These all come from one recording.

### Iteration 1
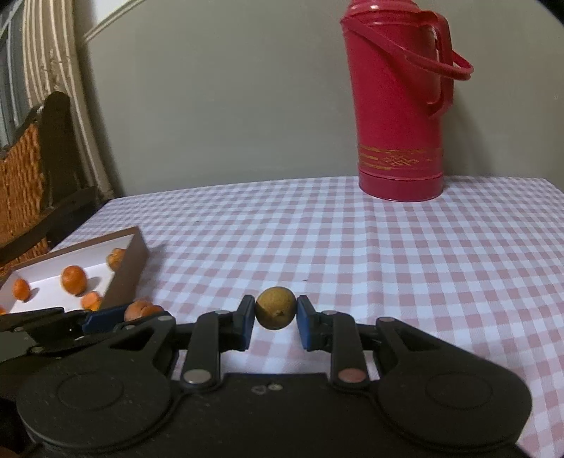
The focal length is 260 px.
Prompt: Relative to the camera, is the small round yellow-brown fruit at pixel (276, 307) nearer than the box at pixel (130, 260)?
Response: Yes.

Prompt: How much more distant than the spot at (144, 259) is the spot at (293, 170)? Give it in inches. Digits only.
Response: 8.2

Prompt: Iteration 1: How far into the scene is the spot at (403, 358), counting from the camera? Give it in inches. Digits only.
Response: 2.4


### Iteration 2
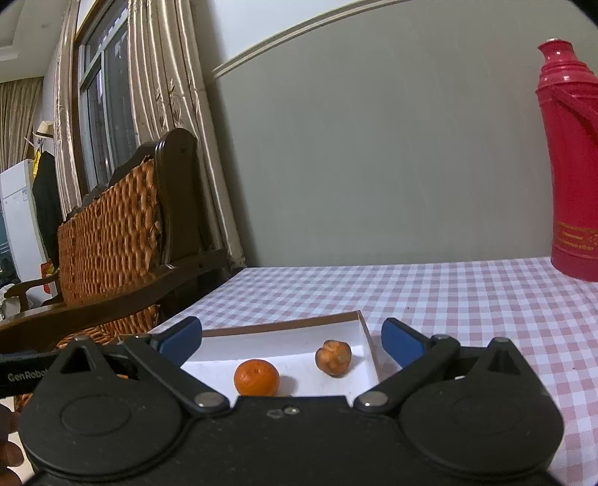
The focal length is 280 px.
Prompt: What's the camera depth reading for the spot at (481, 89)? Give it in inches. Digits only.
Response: 13.6


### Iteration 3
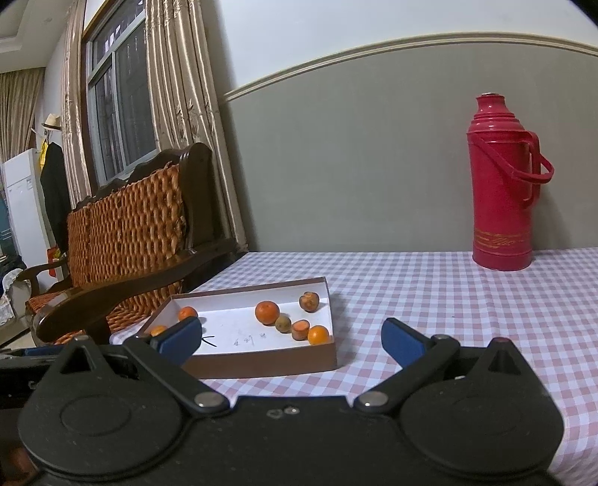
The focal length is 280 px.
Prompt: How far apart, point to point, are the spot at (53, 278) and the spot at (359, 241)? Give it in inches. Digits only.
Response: 98.9

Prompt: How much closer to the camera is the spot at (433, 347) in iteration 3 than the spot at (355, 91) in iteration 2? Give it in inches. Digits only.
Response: 15.6

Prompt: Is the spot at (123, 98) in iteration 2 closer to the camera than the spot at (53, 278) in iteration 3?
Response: Yes.

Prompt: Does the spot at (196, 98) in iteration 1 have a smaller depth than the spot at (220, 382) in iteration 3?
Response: No.

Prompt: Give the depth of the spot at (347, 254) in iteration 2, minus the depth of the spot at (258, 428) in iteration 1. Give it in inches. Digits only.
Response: 21.8

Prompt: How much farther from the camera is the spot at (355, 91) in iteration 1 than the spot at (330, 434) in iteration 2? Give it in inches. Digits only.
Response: 11.5

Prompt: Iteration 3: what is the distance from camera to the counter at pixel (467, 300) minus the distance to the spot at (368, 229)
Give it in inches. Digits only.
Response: -13.3

